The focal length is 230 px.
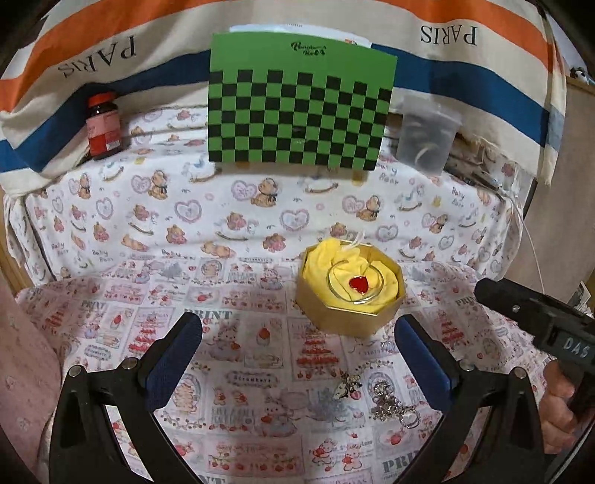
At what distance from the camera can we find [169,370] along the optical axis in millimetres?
70

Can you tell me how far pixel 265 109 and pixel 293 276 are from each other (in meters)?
0.196

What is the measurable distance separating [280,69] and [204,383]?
277 millimetres

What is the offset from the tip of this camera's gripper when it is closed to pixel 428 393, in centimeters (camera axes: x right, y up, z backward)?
(5.0, -2.0, 6.8)

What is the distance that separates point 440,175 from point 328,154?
19.9cm

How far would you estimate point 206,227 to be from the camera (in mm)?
269

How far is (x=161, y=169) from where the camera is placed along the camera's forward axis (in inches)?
8.60

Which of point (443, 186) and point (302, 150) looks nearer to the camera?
point (302, 150)

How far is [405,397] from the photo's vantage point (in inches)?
6.35

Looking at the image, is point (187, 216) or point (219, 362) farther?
point (187, 216)

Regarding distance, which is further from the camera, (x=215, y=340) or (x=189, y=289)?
(x=189, y=289)

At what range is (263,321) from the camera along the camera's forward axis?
0.734ft

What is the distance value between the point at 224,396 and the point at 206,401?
0.016m

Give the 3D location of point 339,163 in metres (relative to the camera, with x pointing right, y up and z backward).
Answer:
(0.044, 0.086, -0.219)

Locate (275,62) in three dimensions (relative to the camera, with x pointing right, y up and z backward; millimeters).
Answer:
(-18, 160, -148)

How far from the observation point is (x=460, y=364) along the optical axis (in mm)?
59

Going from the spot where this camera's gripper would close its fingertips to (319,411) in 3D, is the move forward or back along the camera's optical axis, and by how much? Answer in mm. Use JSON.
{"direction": "forward", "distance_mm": 22}

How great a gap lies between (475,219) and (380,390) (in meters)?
0.311

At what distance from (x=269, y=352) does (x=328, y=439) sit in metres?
0.098

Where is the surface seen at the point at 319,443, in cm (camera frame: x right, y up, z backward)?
(1.8, -15.0, -12.8)

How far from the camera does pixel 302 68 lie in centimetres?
15.4

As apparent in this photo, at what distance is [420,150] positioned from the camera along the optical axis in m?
0.261

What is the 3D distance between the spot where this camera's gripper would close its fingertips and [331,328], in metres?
0.105

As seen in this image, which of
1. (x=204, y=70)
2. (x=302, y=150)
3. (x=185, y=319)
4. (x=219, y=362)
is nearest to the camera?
(x=185, y=319)

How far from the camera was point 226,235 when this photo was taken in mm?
281

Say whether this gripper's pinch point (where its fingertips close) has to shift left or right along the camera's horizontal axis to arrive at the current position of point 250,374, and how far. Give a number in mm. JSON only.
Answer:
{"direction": "left", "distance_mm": 39}

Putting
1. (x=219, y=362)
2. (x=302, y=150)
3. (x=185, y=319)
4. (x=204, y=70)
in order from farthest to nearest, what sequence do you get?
(x=204, y=70) → (x=302, y=150) → (x=219, y=362) → (x=185, y=319)
